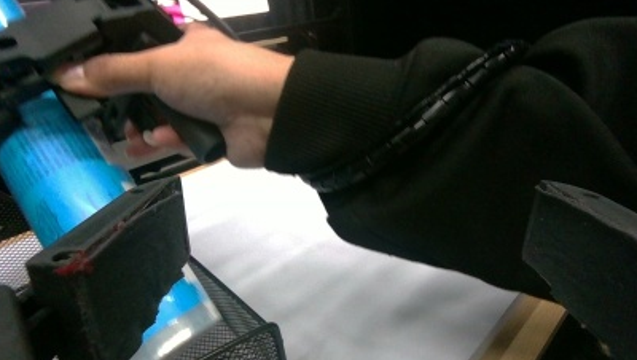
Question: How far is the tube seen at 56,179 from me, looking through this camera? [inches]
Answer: 7.4 in

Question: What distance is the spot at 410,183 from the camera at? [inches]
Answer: 6.9 in

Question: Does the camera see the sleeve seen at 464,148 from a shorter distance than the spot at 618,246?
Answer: nope

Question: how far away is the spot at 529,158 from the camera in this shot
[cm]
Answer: 15.3 cm

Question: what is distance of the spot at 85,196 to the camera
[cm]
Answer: 18.8 cm

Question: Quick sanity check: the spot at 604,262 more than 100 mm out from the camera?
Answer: nope

